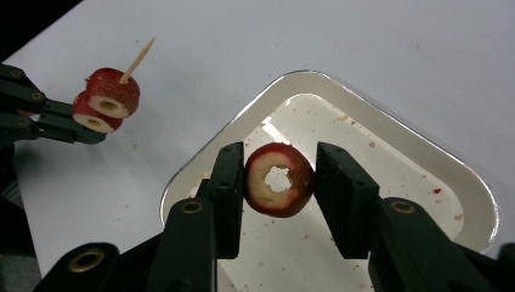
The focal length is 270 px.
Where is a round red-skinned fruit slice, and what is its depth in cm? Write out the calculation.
Position in the image: (277, 203)
Edges: (279, 142), (279, 217)
Size in the image = 217 − 142 = 75 px
Physical size ≈ 2.4 cm
Distance from the camera = focal length × physical size / size in the image = 270 × 2.4 / 75 = 8.6 cm
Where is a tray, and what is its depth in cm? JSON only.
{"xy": [307, 110], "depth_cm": 19.3}
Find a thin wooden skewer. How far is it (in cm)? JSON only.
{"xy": [124, 79], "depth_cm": 15.3}
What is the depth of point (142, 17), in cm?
30.9
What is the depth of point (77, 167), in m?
0.242
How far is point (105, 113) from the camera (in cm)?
16.5
